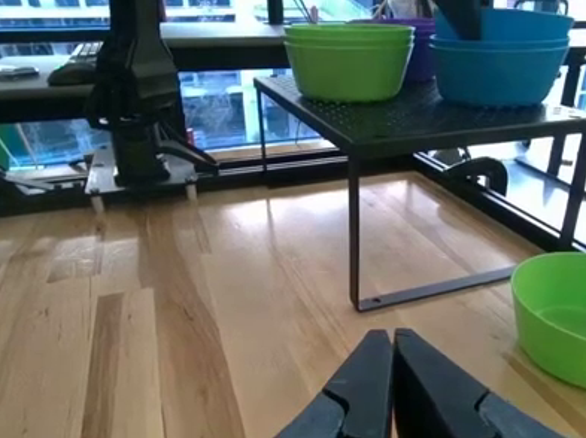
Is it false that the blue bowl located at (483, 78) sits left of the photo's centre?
yes

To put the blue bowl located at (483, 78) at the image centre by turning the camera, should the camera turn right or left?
right

